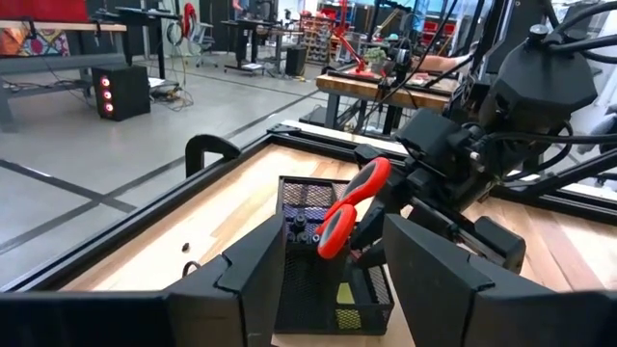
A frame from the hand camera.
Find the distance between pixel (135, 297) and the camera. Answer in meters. about 0.03 m
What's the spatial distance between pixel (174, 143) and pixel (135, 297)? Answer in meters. about 2.88 m
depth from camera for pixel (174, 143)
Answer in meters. about 2.66 m
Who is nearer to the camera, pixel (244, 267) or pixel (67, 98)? pixel (244, 267)
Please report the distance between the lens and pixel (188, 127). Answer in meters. about 3.02 m
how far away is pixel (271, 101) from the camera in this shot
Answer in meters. about 4.12 m
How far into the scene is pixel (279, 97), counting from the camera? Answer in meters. about 4.31 m
